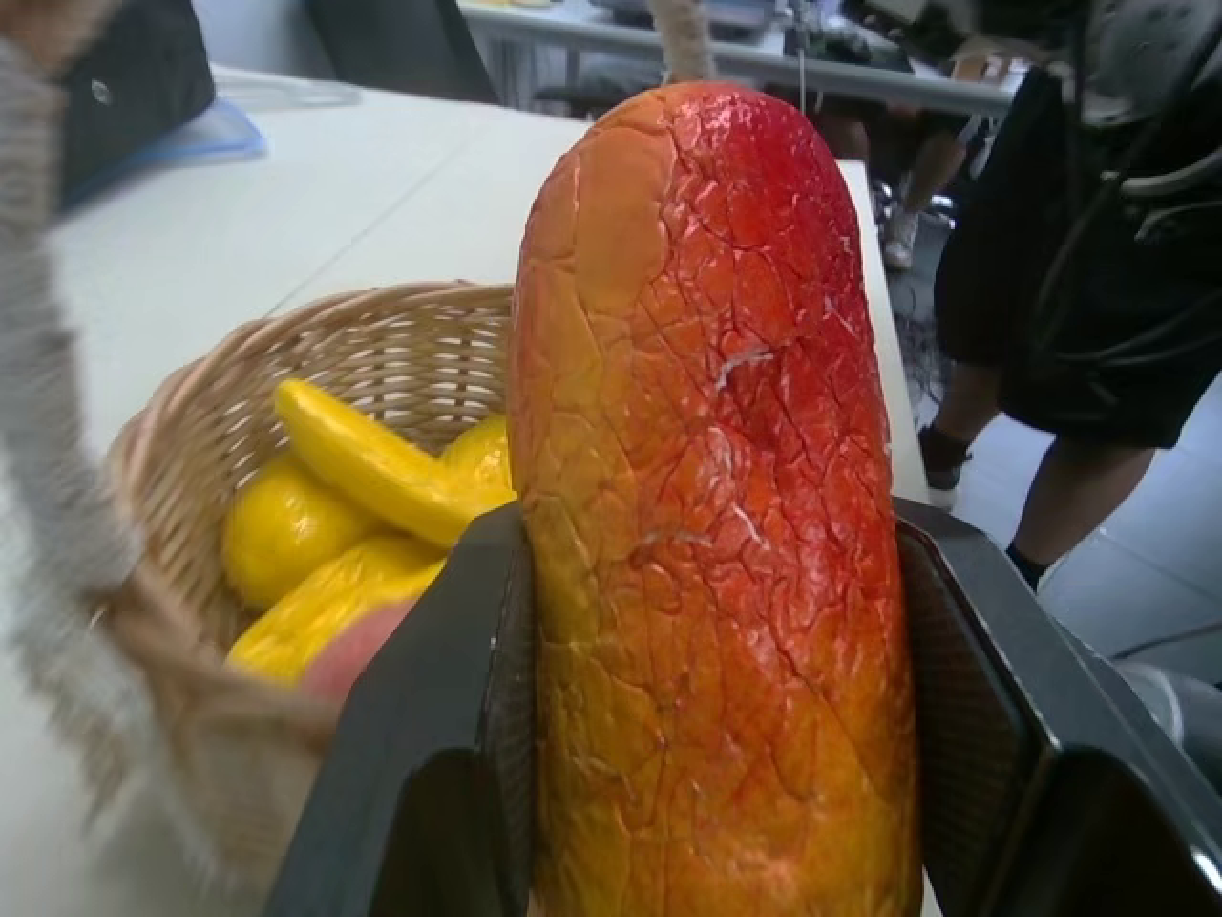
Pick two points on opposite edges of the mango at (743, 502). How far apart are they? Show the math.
Real size ≈ 3.7 cm
Edges: (525, 515), (888, 494)
Size in pixels = sqrt((888 - 525)^2 + (515 - 494)^2) = 364 px
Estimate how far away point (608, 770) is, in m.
0.067
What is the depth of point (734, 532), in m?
0.069
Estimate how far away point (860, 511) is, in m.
0.072
